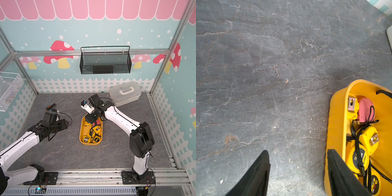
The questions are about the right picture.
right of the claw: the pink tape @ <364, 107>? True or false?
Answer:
true
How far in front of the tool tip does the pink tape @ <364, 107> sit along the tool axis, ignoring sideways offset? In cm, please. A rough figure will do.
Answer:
Still 16 cm.
